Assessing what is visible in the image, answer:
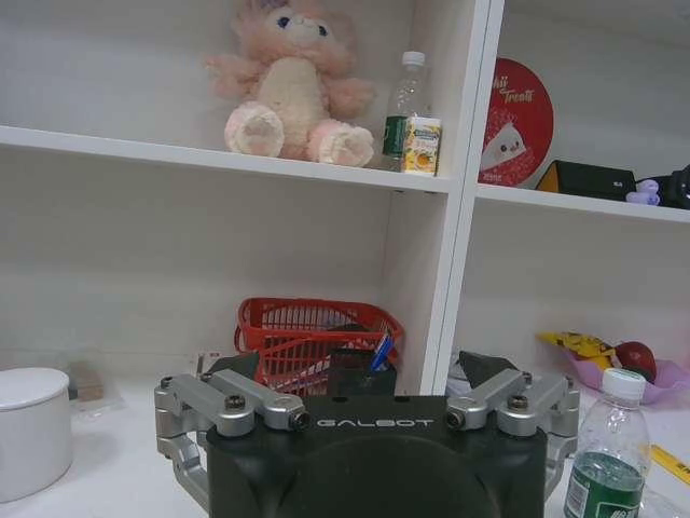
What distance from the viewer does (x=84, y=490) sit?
415mm

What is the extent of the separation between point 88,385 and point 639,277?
1.076m

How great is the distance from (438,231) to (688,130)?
71.1 centimetres

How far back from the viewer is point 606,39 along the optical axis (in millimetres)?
802

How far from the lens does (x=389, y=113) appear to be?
2.053 feet

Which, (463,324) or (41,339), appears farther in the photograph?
(463,324)

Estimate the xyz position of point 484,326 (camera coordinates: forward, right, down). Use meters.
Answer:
(0.871, 0.299, 0.133)

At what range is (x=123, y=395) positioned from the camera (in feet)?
1.970

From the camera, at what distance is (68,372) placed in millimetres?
608

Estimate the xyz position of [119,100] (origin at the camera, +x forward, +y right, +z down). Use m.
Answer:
(0.669, -0.353, -0.258)

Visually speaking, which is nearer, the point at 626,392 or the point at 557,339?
the point at 626,392

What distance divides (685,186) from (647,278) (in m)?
0.289

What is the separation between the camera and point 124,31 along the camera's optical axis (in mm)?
653

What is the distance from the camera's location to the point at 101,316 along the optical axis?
72.2 centimetres

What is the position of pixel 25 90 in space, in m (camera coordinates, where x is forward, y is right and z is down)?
(0.643, -0.484, -0.265)

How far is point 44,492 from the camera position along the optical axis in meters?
0.406

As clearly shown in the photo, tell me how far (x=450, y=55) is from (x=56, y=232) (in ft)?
2.193

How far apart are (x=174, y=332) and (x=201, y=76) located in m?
0.441

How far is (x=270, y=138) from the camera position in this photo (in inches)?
20.56

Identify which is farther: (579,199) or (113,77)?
(113,77)

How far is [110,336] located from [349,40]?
63.8 cm

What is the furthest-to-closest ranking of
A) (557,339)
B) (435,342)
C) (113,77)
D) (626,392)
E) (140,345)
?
(557,339)
(140,345)
(113,77)
(435,342)
(626,392)

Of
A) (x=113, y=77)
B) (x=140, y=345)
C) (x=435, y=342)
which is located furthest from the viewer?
(x=140, y=345)
